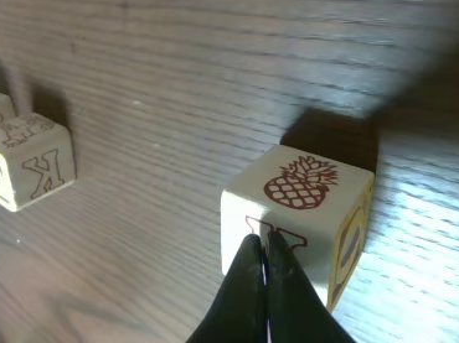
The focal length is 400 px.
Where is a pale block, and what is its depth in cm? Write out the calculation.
Pixel: (20, 150)
Edges: (10, 120), (38, 199)
Size in pixels = sqrt((38 - 10)^2 + (199 - 120)^2) = 84 px
Physical size ≈ 3.8 cm
Depth = focal length * physical size / size in pixels = 400 * 3.8 / 84 = 18.1 cm
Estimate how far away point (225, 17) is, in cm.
11.9
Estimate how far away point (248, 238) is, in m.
0.088
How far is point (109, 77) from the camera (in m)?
0.155
